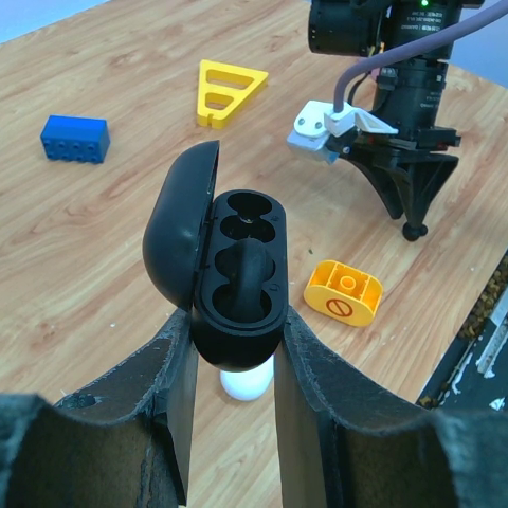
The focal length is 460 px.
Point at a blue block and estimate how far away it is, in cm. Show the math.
Pixel: (73, 137)
Edge pixels: (40, 136), (109, 142)
Apparent span = √((109 − 40)² + (142 − 136)²) = 69 px
Real span ≈ 7.1 cm
Distance from the camera = focal length × real span ÷ apparent span = 460 × 7.1 ÷ 69 = 47.3 cm
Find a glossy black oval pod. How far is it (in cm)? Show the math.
Pixel: (213, 242)
Edge pixels: (169, 172), (280, 339)
Apparent span = √((280 − 169)² + (339 − 172)²) = 201 px
Real span ≈ 5.4 cm
Distance from the camera = focal length × real span ÷ apparent span = 460 × 5.4 ÷ 201 = 12.4 cm
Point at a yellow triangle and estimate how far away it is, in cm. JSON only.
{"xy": [232, 84], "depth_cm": 62.6}
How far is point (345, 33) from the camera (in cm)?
39.0
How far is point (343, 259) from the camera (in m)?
0.458
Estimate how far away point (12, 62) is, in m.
0.621
